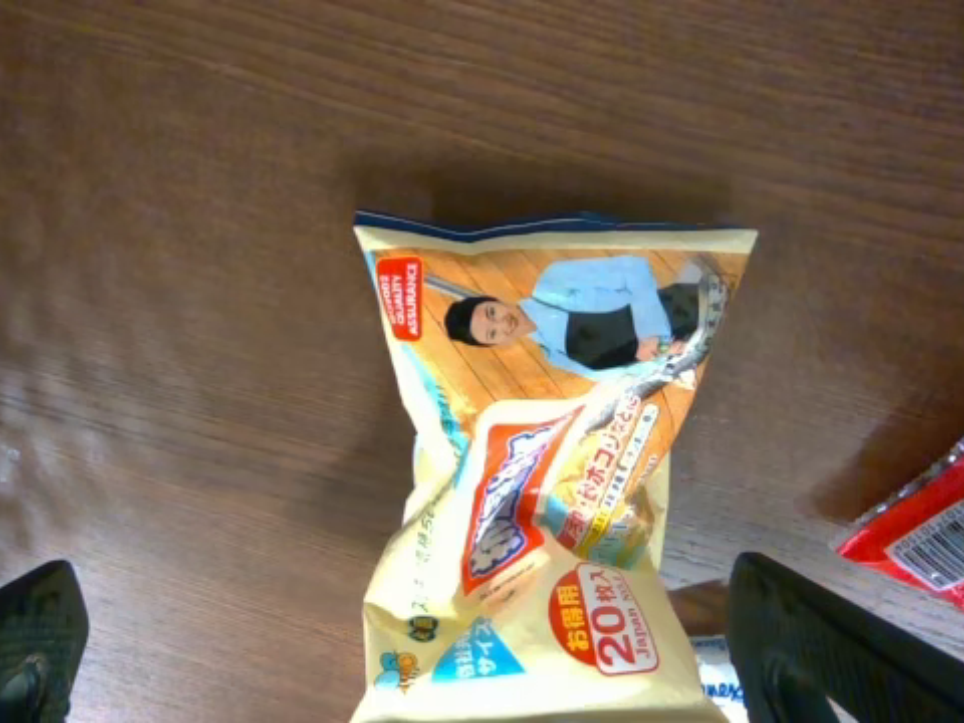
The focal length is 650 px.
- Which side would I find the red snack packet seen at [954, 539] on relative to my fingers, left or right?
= right
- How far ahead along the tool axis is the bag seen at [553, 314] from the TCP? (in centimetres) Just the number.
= 13.0
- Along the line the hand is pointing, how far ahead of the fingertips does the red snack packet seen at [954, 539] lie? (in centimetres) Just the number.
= 11.1
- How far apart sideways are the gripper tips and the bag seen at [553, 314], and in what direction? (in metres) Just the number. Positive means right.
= 0.048
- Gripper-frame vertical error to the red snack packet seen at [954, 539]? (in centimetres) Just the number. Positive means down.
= 8.7
